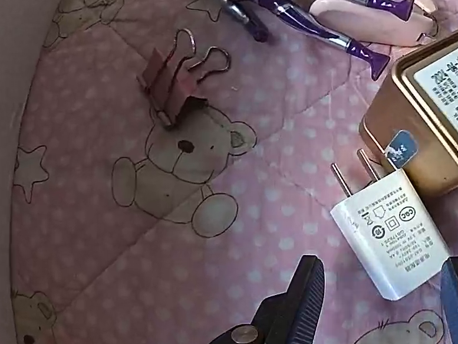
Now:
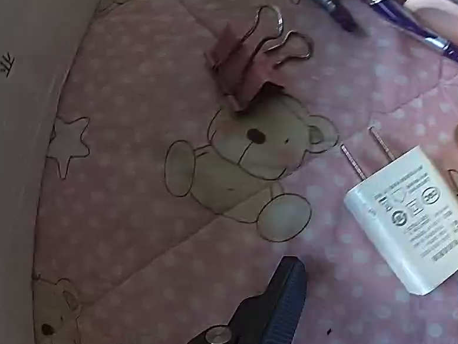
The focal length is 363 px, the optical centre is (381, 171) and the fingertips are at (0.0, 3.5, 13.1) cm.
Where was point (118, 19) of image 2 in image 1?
[63, 52]
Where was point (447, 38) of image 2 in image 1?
[349, 36]
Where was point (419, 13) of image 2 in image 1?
[322, 16]
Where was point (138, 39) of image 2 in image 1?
[82, 69]
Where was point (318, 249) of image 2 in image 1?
[247, 239]
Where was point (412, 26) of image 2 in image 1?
[316, 29]
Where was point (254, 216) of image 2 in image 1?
[189, 216]
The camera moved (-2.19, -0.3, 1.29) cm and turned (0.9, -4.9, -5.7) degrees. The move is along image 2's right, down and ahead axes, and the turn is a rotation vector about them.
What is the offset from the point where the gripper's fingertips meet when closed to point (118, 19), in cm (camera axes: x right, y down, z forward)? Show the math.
Same point in image 1: (63, 52)
Lens distortion: too large to triangulate
Estimated depth ≈ 12.8 cm
Right of the camera ≈ -12.6 cm
Down from the camera ≈ -7.3 cm
Offset = (right, down, depth) − fingertips = (-12.6, -7.3, 12.8) − (0.0, 3.5, 13.1) = (-12.6, -10.8, -0.3) cm
If I closed now, would that point be between the fingertips? no
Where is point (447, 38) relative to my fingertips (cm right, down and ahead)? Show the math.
Same point in image 1: (349, 36)
Lens distortion: too large to triangulate
Estimated depth ≈ 14.7 cm
Right of the camera ≈ 2.8 cm
Down from the camera ≈ -5.7 cm
Offset = (right, down, depth) − fingertips = (2.8, -5.7, 14.7) − (0.0, 3.5, 13.1) = (2.8, -9.2, 1.6) cm
If I closed now, would that point be between the fingertips? no
